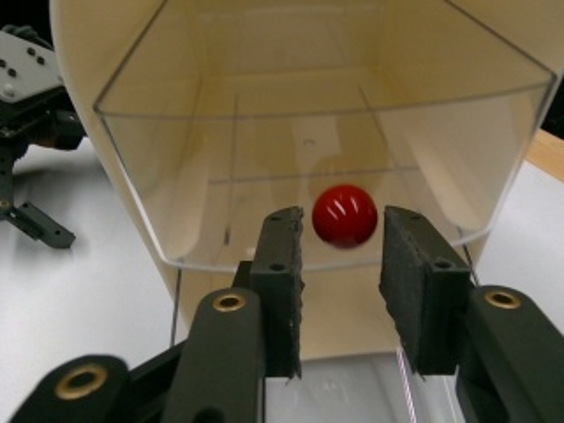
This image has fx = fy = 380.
(1) What is the Euclidean distance between the small red knob seen at [344, 215] and pixel [385, 330]? Use inches. Use a full sentence.
Solution: Pixel [385, 330] lies at a distance from the small red knob seen at [344, 215] of about 5.3 in.
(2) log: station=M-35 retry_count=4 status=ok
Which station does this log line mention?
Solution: The log line gives the station as M-35.
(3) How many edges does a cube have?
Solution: A cube has twelve edges.
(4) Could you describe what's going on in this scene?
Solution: A dark two-fingered gripper reaches toward a cream-coloured container with a clear plastic front, and a shiny round object sits between its fingertips. The container stands over a pale surface, and part of another mechanical device is visible at the left.
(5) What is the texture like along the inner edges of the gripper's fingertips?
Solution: The inner edges look rough and jagged.
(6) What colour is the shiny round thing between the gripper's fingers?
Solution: Deep red.
